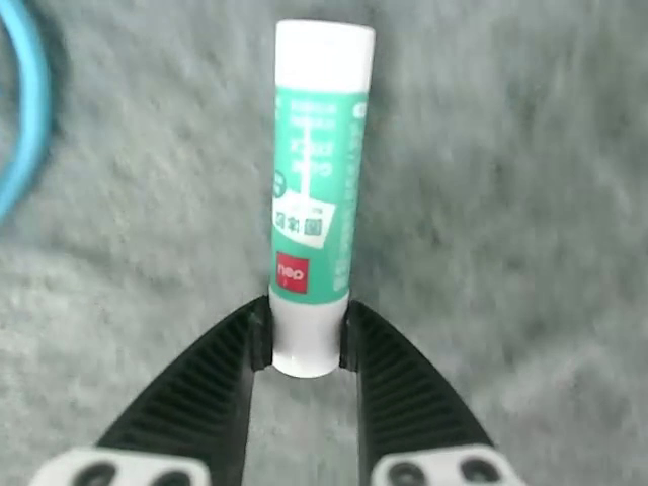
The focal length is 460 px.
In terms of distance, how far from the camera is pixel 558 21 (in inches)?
4.14

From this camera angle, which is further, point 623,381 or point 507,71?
point 623,381

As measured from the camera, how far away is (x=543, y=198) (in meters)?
0.120

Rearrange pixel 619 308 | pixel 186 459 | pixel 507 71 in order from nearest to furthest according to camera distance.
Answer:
pixel 186 459
pixel 507 71
pixel 619 308

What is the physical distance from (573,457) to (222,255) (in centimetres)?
13.2

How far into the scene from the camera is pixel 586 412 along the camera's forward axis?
0.145 m

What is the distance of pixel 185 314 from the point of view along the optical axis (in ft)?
0.438

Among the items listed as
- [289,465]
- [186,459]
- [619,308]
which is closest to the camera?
[186,459]

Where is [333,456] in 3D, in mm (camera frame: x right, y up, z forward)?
(0, -71, 153)

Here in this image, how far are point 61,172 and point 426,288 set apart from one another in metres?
0.102

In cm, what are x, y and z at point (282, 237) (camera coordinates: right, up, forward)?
(-1.2, 0.1, 10.9)

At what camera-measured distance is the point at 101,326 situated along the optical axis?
136 mm

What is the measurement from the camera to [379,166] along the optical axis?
0.117 metres

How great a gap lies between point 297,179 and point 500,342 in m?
0.080

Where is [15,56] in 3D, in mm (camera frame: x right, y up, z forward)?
(-76, 45, 108)

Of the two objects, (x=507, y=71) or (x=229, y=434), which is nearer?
(x=229, y=434)

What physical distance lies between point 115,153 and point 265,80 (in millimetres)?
43

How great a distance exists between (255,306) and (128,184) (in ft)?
0.151

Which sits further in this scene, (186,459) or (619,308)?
(619,308)

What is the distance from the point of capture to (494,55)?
0.354 ft

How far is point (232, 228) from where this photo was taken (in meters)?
0.124

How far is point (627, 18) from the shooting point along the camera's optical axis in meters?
0.105

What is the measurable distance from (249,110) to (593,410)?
13.8 centimetres
